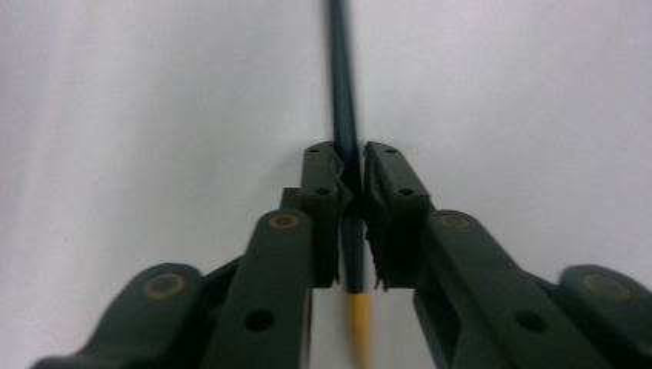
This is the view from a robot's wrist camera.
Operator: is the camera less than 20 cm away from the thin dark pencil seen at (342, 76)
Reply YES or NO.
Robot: YES
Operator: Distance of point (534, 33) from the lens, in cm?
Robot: 9.6 cm
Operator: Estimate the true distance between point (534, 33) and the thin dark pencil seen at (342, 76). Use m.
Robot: 0.057 m
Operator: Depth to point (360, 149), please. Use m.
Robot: 0.098 m
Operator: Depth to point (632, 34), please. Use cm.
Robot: 9.7 cm
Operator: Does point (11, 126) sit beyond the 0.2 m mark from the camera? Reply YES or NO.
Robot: NO
